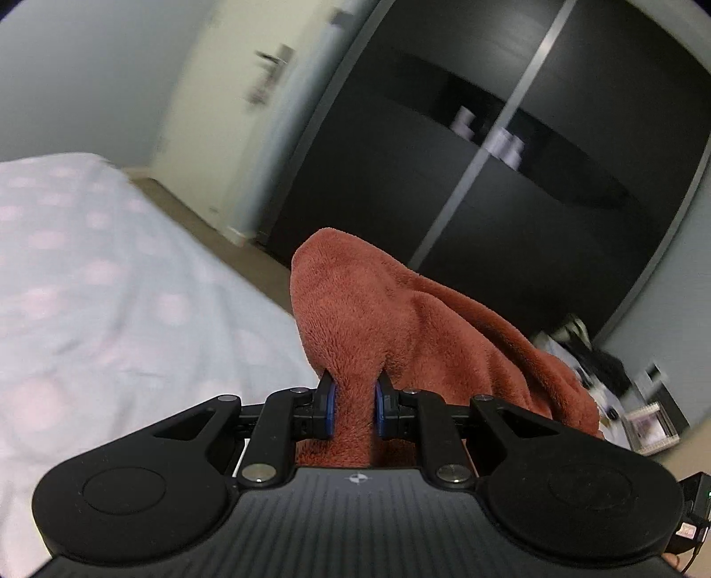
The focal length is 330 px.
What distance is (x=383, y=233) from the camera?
4.398ft

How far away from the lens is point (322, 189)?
1389mm

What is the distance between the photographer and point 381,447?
0.111 metres

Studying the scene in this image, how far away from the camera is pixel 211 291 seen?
0.515m

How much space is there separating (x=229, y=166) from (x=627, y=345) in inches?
78.22

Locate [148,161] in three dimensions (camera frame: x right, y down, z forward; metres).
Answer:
(-1.287, -0.872, 1.634)

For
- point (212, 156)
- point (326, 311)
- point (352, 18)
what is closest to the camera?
point (326, 311)

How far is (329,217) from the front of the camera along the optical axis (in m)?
1.415

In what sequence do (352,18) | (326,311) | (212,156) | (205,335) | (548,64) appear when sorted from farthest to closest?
1. (212,156)
2. (352,18)
3. (548,64)
4. (205,335)
5. (326,311)

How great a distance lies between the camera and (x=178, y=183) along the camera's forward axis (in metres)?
1.626

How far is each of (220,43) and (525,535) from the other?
2.044m

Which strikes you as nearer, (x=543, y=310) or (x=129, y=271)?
(x=129, y=271)

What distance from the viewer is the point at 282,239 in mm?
1543

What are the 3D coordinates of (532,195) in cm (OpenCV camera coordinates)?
(65.9, -39.5, 106.4)

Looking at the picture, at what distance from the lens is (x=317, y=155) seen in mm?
1356

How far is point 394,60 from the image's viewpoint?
1108 millimetres

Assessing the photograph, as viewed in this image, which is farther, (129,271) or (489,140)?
(489,140)

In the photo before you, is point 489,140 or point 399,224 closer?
point 489,140

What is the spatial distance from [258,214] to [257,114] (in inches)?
19.47

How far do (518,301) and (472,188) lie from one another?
47.1 centimetres

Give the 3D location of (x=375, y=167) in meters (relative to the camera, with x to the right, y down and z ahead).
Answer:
(0.083, -0.544, 1.272)

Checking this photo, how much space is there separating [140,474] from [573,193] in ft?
4.471

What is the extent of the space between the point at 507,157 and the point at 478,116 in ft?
0.641
